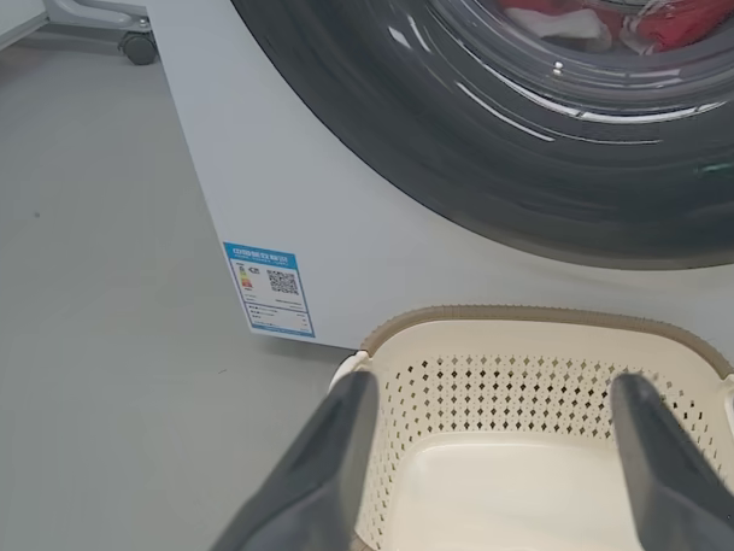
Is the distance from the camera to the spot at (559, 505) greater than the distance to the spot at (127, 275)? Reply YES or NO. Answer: NO.
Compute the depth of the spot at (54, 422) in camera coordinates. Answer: About 22.9 in.
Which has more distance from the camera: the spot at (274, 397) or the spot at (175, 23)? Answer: The spot at (274, 397).
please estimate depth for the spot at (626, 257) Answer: About 14.8 in.
